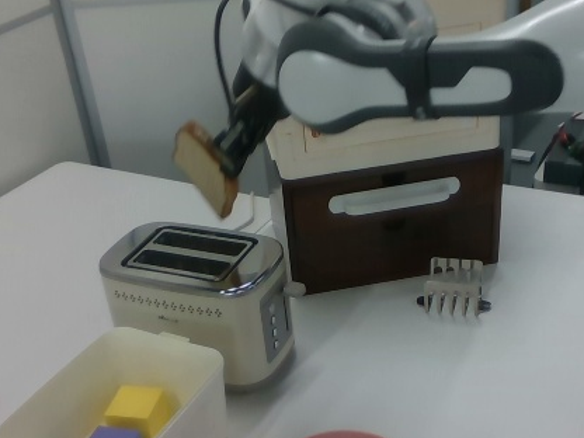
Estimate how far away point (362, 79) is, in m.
0.723
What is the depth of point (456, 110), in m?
0.704
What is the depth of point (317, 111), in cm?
75.6
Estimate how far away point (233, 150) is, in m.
0.954
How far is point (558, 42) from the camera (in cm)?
65.5
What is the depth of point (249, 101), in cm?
92.7
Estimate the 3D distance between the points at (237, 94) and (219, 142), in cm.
5.7
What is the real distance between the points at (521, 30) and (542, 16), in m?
0.020
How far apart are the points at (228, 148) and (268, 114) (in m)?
0.060
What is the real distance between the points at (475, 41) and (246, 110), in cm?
32.6
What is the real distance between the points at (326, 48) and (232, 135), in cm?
24.7
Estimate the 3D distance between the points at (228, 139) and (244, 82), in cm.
6.9
